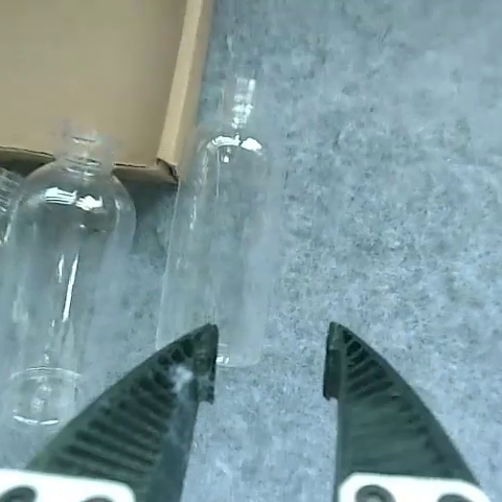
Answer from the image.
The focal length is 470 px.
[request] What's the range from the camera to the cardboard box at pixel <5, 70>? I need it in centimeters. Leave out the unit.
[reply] 21.0
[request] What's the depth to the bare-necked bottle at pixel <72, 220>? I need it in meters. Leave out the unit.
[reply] 0.160
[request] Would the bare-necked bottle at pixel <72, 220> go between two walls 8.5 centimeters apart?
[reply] Yes
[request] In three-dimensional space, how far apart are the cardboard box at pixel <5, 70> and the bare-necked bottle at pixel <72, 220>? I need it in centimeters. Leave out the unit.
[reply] 9.8
